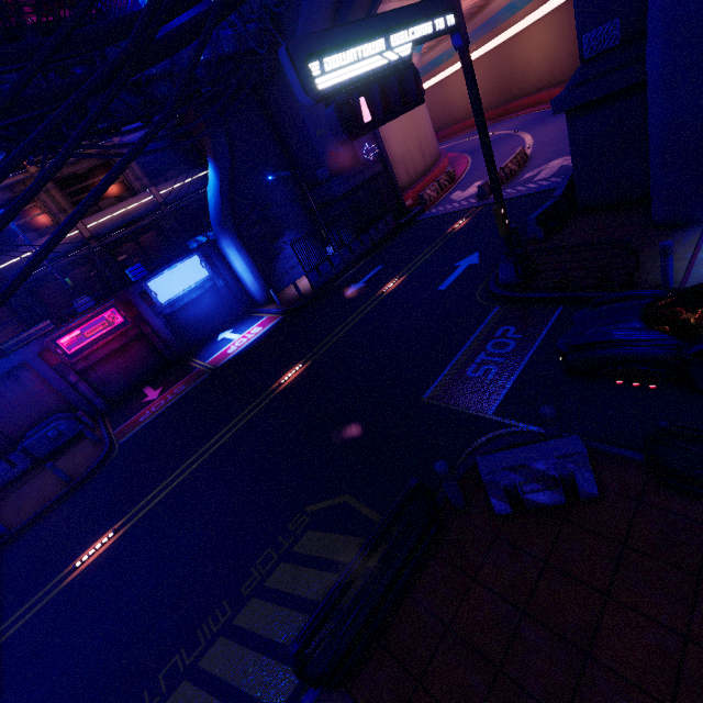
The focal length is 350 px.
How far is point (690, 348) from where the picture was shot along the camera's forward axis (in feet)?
17.3

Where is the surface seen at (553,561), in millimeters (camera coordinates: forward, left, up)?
(4742, -2719, -2838)

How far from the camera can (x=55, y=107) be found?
2.06 m

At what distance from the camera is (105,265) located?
2325 cm

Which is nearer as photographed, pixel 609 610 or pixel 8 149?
pixel 609 610

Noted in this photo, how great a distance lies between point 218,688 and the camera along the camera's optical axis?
5.49 metres

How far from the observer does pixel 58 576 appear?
31.1ft

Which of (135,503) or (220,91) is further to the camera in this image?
(220,91)

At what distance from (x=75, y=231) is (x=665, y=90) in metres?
27.5

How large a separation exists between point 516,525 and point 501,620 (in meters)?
1.29

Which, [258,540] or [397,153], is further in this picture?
[397,153]

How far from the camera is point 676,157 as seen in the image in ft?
29.2

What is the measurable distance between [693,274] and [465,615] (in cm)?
877

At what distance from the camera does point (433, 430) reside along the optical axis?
784cm

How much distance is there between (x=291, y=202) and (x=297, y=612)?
72.9 feet

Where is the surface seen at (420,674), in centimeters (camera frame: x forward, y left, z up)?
(440, -86, -405)

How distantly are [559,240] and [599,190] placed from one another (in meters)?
2.52

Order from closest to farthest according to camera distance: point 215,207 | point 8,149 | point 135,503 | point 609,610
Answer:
1. point 609,610
2. point 135,503
3. point 8,149
4. point 215,207

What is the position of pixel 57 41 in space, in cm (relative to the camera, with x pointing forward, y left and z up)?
(153, 128, 135)

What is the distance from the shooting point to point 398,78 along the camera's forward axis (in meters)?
7.09

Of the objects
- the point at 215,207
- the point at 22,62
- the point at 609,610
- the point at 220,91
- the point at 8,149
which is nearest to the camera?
the point at 22,62

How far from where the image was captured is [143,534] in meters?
9.34

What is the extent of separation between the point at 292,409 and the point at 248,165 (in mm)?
16670
